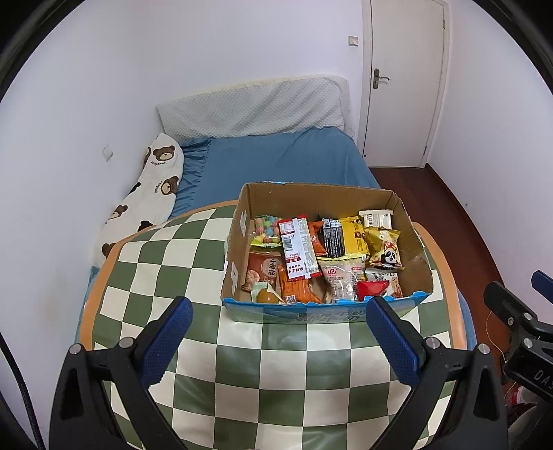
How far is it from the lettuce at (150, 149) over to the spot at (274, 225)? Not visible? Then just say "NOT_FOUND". NOT_FOUND
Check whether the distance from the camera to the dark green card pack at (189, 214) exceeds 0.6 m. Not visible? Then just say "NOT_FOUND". NOT_FOUND
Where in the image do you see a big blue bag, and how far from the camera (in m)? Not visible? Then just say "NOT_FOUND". NOT_FOUND
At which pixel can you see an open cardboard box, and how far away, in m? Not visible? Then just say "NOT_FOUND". (411, 239), 0.345 m
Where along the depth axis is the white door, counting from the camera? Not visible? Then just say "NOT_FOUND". The camera sees the white door at a depth of 1.168 m.
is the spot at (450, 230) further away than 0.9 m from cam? yep
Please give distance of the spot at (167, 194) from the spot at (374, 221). The direct distance between the spot at (167, 194) and the spot at (374, 221) works out to 1.113 m.
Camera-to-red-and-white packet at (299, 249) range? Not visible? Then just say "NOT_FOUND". The range from the camera to the red-and-white packet at (299, 249) is 0.389 m.
